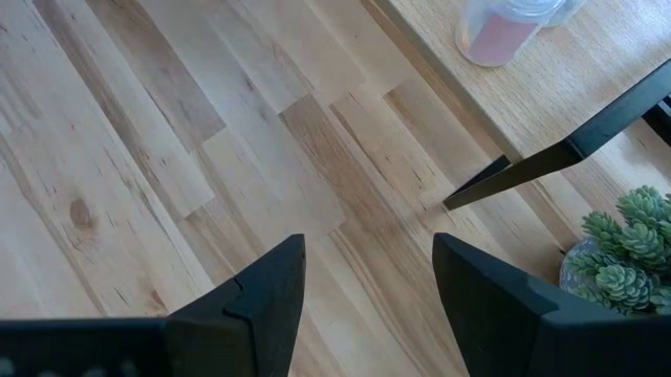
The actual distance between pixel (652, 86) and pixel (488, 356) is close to 13.6 cm.
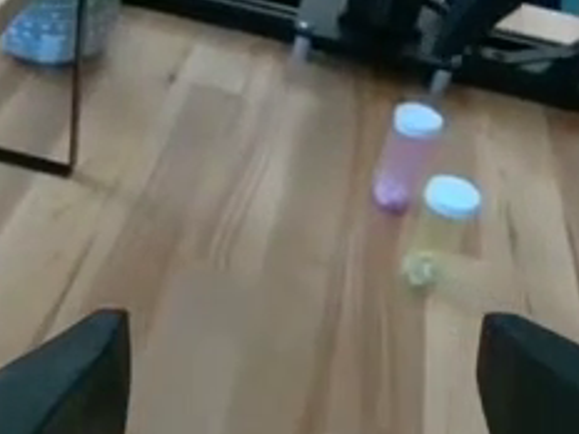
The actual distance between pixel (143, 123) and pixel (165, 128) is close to 1.5 cm.
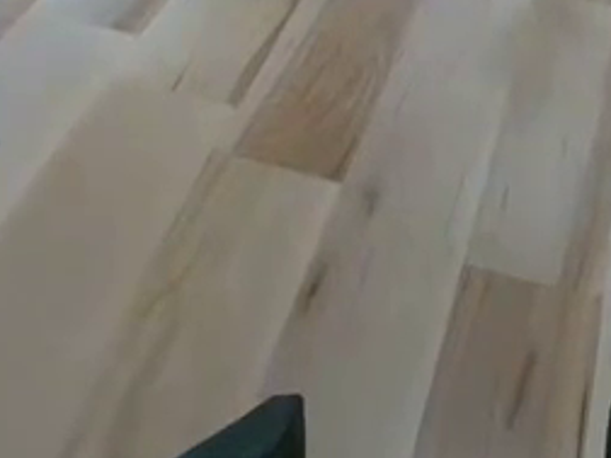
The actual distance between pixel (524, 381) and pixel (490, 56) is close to 13.9 cm.
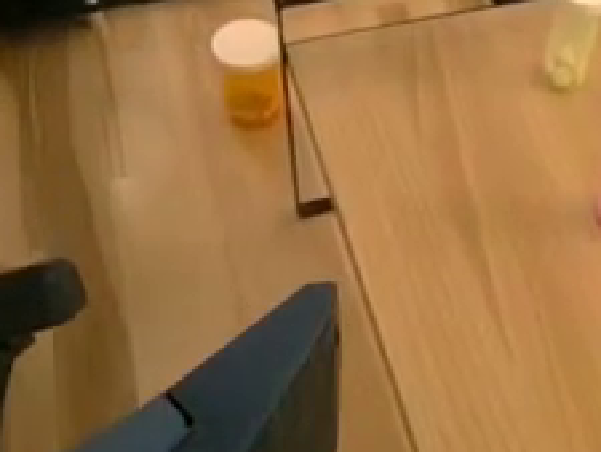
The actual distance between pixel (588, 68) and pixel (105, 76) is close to 36.6 cm.
